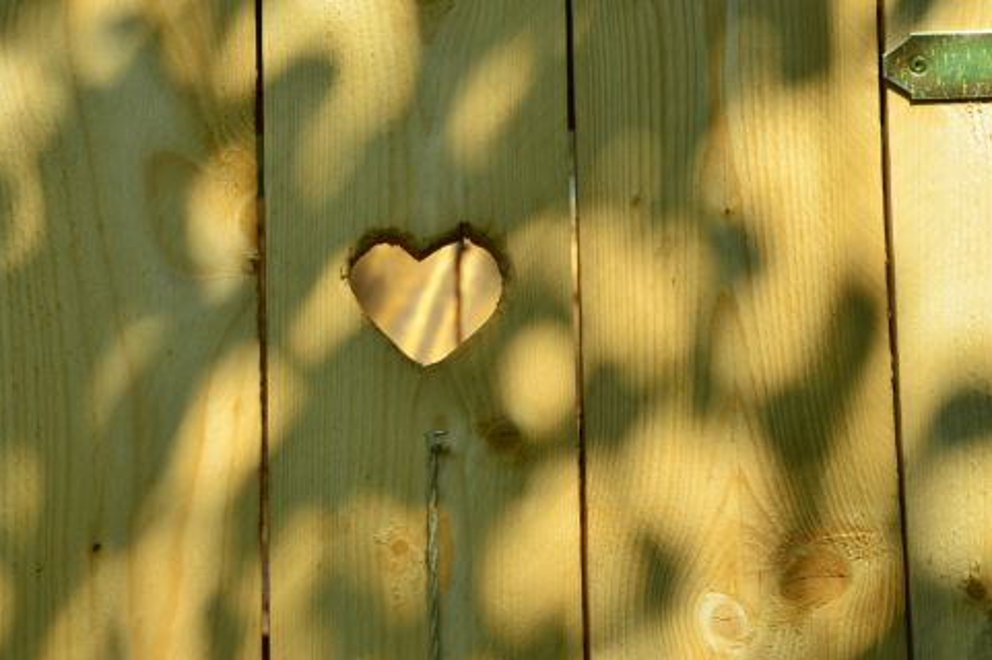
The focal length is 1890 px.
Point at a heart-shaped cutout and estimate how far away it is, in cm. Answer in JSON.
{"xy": [427, 293], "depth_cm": 87.6}
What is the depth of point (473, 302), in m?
0.863
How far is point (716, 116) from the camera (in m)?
0.839
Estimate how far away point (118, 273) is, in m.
0.828
